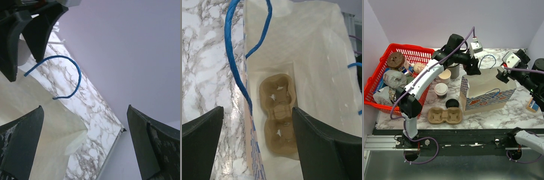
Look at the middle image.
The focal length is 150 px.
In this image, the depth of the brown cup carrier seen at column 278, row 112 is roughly forty centimetres.
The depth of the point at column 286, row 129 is forty-three centimetres.
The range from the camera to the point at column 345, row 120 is twenty-four centimetres.
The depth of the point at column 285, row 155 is forty-one centimetres.
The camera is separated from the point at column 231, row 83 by forty-six centimetres.
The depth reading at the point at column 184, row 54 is forty-five centimetres.
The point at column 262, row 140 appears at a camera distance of forty-two centimetres.
